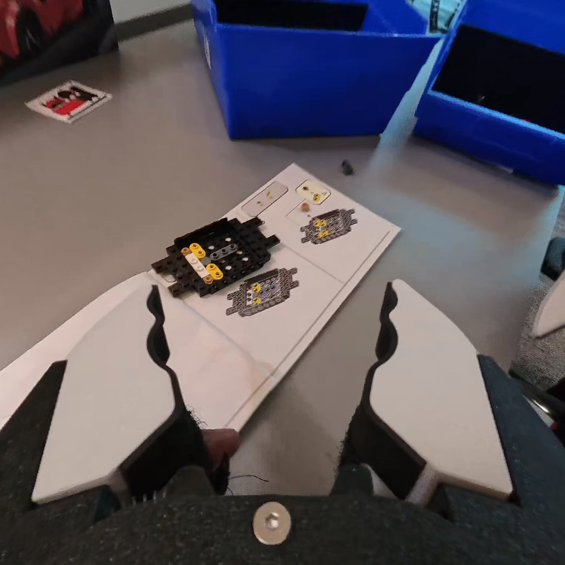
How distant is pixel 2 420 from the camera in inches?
6.66

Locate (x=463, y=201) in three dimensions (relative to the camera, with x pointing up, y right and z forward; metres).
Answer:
(0.083, 0.189, 0.349)

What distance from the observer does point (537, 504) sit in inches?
2.12

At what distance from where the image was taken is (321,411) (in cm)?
20.1

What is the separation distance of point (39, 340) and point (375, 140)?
0.385 metres

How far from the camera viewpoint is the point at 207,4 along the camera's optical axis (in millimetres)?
283

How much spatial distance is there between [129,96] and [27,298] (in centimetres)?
26.8

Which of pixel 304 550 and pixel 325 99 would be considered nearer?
pixel 304 550

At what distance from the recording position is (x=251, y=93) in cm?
31.1

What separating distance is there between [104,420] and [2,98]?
0.423 m

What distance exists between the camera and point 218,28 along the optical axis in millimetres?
259

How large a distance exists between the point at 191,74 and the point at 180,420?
461mm

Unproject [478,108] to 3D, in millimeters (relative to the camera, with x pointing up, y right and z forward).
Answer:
(181, 205, 354)

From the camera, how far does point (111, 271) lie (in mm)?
236

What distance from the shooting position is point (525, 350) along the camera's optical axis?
1.090 meters

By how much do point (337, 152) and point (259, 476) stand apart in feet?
1.070

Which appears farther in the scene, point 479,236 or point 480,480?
point 479,236

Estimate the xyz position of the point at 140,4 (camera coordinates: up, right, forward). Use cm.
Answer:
(42.2, -21.8, 50.8)

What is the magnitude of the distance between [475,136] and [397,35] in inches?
5.87

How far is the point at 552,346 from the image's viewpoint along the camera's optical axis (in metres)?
1.047
